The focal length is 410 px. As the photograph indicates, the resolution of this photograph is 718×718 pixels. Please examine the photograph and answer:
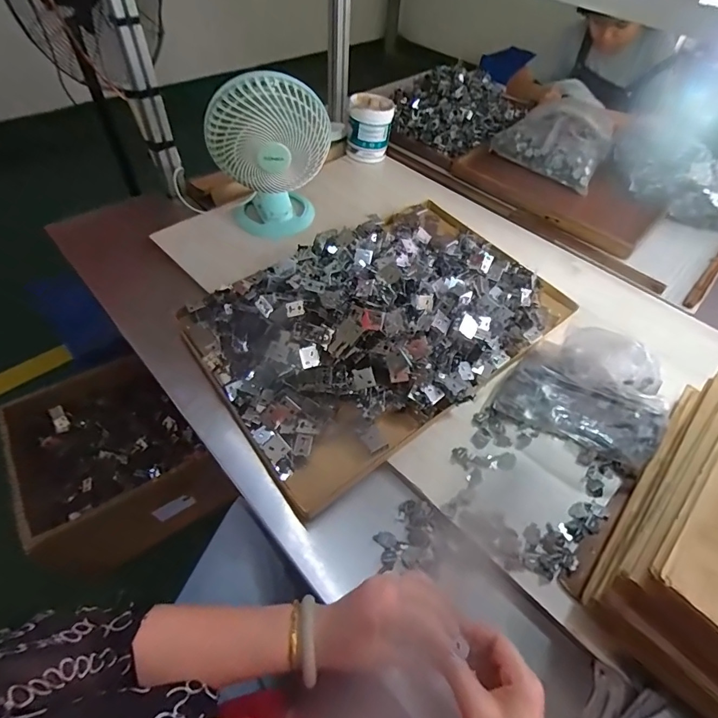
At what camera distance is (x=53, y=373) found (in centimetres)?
156.7

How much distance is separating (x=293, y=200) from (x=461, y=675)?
0.899 meters

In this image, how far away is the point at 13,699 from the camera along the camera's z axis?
0.204 meters

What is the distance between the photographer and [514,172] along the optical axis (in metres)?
1.164

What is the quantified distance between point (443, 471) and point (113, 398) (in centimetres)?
112.9

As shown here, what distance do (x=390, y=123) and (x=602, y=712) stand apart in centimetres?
122.1

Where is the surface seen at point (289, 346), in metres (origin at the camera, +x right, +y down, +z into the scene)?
(-0.102, -0.019, 0.610)

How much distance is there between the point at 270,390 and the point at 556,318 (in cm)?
53.2

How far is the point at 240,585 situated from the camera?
1.942 ft

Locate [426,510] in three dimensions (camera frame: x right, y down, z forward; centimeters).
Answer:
(9.5, 21.2, 58.5)

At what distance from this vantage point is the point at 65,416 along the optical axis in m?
1.137

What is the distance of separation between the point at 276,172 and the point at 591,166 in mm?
849

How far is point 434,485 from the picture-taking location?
1.966ft

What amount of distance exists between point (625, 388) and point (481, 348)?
0.668ft

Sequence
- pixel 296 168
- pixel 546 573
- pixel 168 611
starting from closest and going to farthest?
pixel 168 611 < pixel 546 573 < pixel 296 168

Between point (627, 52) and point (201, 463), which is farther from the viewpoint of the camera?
point (627, 52)

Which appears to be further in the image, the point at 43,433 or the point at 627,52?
the point at 627,52

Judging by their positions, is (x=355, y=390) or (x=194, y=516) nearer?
(x=355, y=390)

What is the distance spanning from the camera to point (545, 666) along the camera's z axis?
51.3cm

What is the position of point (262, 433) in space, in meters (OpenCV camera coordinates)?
(-0.140, 0.107, 0.604)

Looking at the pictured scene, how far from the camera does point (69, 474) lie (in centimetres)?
115.0

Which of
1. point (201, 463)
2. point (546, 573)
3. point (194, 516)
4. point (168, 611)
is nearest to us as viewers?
point (168, 611)

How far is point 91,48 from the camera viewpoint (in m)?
1.624
